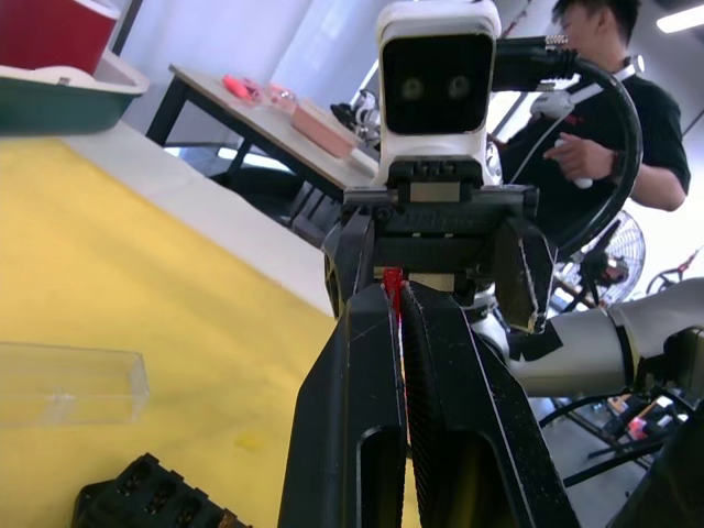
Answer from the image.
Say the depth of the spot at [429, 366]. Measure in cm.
7

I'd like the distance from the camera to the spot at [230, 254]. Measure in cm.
52

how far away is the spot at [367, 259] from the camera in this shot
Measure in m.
0.16

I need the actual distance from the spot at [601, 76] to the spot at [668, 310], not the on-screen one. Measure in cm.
22

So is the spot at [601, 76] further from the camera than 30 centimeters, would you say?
No

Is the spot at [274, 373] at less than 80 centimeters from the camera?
Yes

